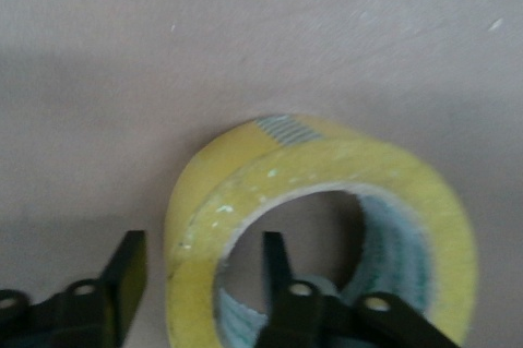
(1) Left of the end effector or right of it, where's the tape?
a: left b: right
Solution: b: right
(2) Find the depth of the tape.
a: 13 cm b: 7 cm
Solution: a: 13 cm
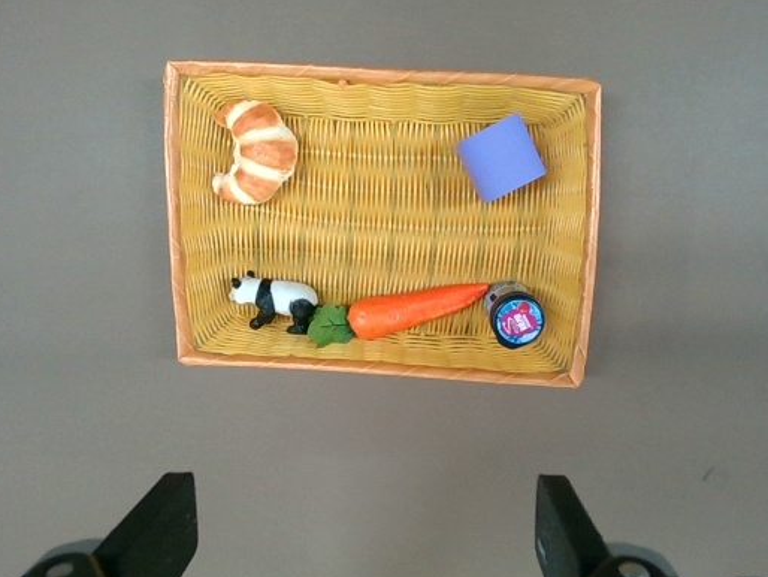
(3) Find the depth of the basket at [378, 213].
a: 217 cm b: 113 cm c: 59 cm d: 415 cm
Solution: c: 59 cm
